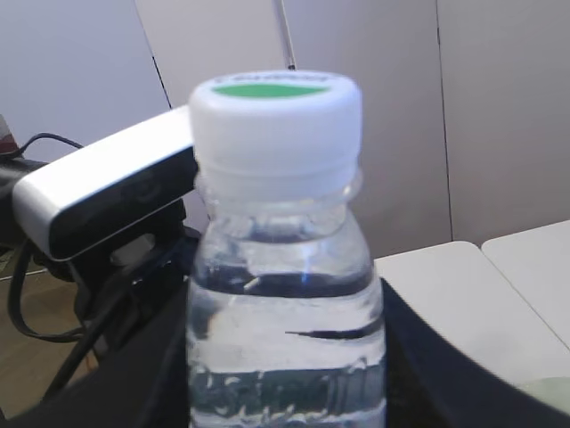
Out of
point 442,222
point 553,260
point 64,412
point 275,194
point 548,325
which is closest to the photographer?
point 64,412

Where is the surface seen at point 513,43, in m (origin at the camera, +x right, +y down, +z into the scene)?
(0.474, -0.320, 0.922)

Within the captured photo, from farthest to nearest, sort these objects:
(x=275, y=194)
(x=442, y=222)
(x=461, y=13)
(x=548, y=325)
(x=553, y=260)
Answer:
(x=442, y=222) > (x=461, y=13) > (x=553, y=260) > (x=548, y=325) > (x=275, y=194)

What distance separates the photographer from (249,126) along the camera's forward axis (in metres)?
0.085

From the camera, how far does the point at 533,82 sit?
3.137 feet

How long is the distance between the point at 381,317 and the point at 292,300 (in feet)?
0.067

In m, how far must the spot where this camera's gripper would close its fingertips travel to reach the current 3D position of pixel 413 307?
0.575

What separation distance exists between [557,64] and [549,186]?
0.305 meters

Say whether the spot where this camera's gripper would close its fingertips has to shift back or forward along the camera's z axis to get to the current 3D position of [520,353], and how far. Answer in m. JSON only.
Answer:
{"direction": "forward", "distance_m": 0.419}

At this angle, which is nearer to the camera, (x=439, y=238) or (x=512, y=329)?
(x=512, y=329)

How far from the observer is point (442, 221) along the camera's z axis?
1.203 metres

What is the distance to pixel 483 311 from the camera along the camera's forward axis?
613 mm

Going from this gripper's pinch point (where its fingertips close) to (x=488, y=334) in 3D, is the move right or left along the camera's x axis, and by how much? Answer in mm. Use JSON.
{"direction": "right", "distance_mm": 265}

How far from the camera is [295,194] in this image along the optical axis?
0.089 m

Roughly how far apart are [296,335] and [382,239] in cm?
119.5

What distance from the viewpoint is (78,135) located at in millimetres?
998

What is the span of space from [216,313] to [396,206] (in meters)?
1.141

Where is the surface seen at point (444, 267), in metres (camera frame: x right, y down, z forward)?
(0.257, 0.114, 0.714)

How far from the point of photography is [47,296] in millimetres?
2380

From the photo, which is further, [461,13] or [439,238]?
[439,238]

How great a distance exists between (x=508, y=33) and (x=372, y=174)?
42.7cm

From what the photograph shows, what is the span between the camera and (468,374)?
0.073m

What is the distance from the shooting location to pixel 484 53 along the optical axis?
0.941 meters

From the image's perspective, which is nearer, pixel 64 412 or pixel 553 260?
pixel 64 412

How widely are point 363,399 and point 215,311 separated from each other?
34 millimetres

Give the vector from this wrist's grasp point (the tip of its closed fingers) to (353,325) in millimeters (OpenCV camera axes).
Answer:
(15, 1, -32)

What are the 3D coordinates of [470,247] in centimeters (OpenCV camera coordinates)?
(31.1, 8.6, 74.5)
